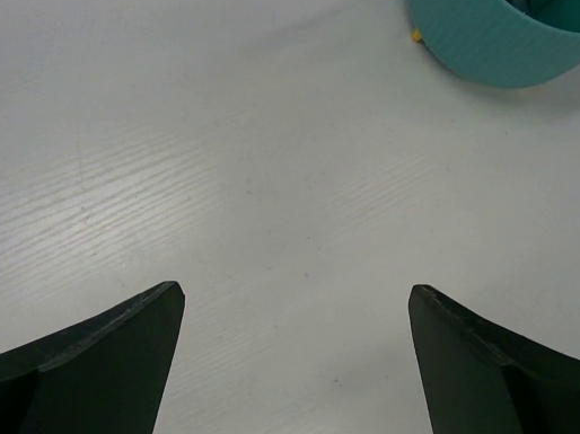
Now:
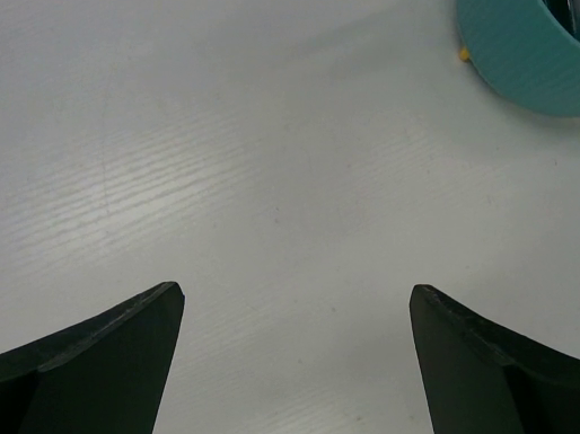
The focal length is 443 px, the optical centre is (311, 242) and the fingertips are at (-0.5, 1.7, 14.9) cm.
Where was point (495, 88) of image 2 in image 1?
[448, 65]
